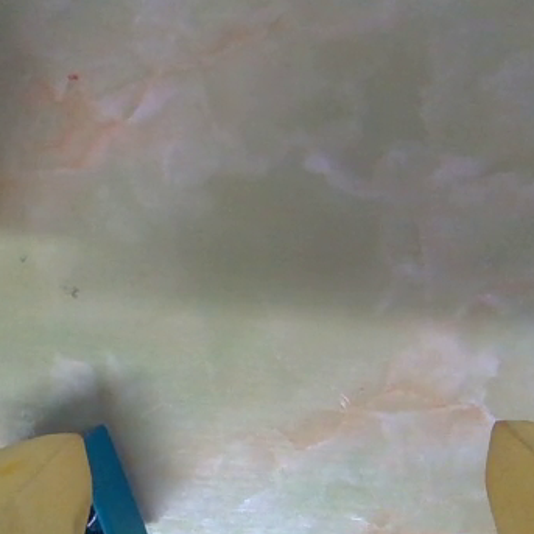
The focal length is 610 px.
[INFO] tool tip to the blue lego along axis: 3 centimeters
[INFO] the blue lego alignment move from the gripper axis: left: 4 centimeters, down: 5 centimeters
